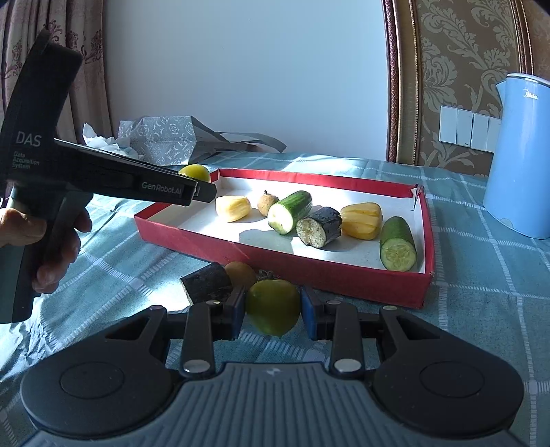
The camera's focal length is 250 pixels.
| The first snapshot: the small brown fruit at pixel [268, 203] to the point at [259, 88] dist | 56.7 centimeters |
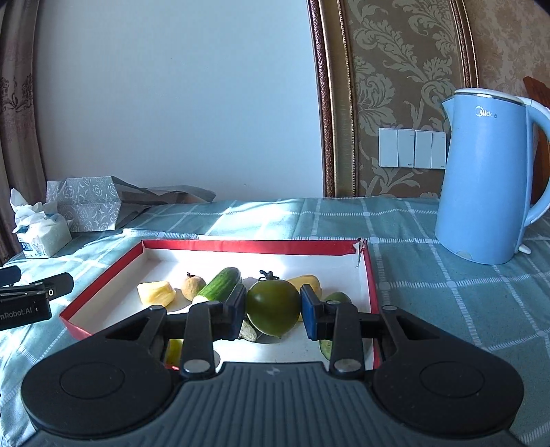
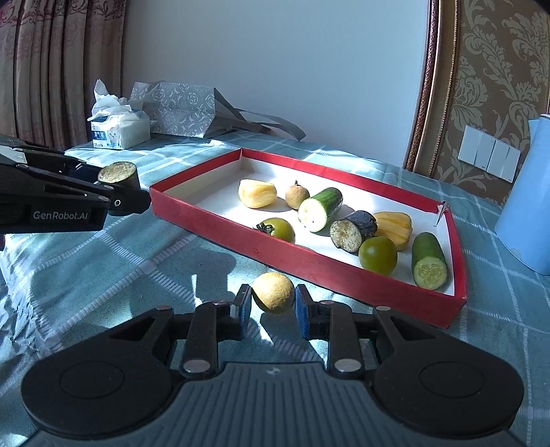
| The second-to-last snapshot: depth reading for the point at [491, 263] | 25.6 centimeters |
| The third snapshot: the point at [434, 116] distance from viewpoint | 46.7 centimeters |
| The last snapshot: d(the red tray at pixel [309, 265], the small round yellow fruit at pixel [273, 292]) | 6.2 centimeters |
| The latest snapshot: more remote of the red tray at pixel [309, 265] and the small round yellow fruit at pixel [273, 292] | the red tray |
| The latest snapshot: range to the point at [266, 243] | 20.0 centimeters |
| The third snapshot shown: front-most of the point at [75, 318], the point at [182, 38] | the point at [75, 318] |
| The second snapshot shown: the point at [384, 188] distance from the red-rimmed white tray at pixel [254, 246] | 39.0 centimeters |
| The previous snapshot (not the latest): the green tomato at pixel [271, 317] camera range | 12.6 centimeters |
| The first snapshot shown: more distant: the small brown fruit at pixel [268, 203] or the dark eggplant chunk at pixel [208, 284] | the small brown fruit |
